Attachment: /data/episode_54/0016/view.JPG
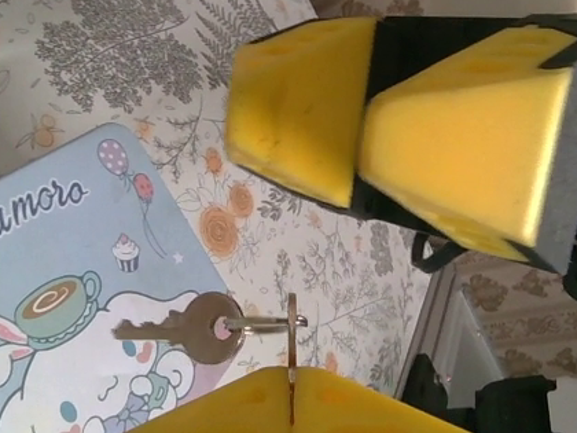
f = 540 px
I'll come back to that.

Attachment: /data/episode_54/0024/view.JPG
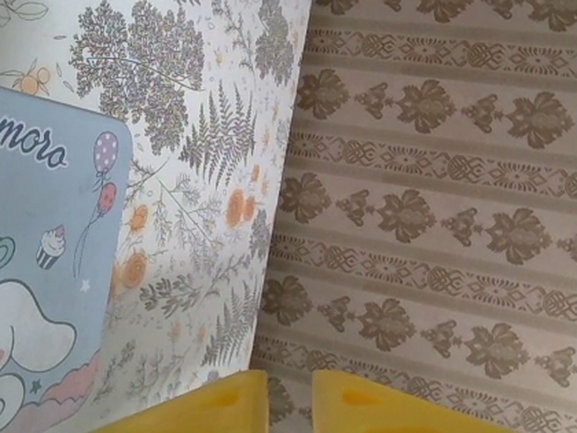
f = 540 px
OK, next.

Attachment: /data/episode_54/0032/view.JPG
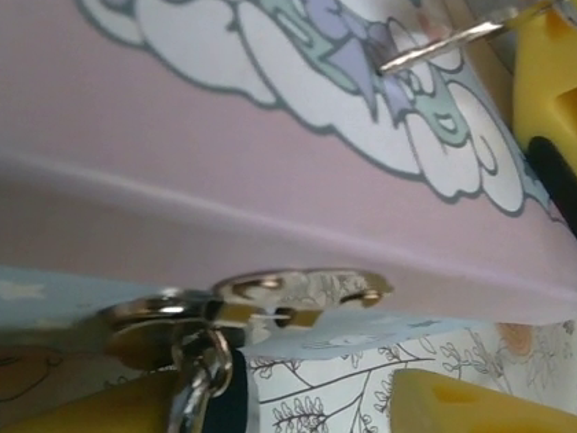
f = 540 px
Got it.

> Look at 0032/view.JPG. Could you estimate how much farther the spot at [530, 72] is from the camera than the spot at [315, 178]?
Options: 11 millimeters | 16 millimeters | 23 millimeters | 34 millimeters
34 millimeters
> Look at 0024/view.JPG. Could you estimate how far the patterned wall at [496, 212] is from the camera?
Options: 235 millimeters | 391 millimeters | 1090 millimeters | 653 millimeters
653 millimeters
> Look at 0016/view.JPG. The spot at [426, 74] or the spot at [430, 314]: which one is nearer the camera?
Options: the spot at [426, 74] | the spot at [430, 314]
the spot at [426, 74]
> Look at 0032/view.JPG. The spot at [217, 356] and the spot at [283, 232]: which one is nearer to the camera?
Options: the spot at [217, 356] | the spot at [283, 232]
the spot at [283, 232]
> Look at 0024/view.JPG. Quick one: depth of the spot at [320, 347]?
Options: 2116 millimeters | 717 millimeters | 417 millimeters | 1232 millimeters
717 millimeters
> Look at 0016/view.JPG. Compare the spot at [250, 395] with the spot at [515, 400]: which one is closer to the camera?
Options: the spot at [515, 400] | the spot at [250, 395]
the spot at [250, 395]
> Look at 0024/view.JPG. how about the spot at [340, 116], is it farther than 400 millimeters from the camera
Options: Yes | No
Yes
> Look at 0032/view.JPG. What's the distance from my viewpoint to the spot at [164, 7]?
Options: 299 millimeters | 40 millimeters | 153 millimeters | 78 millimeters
40 millimeters
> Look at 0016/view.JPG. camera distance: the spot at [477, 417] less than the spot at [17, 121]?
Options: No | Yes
No
